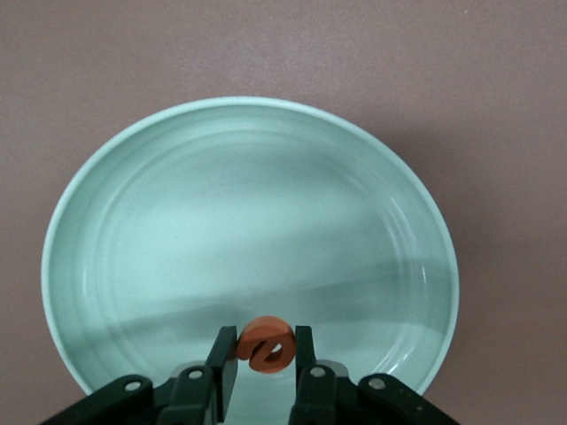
The camera sees the surface at (x=389, y=100) at a depth of 6.3 inches.
In the real scene, the surface at (x=345, y=312) and the surface at (x=451, y=113) are separated by 4.4 inches, point to point.
Looking through the camera, the surface at (x=519, y=135) is about 6.5 inches away.
In this photo, of the surface at (x=363, y=306) and the surface at (x=178, y=26), the one closer to the camera is the surface at (x=178, y=26).
From the surface at (x=178, y=26) to the surface at (x=519, y=135) it is 6.6 inches.
The distance separating the surface at (x=363, y=306) and the surface at (x=389, y=100) is roughly 4.1 inches.
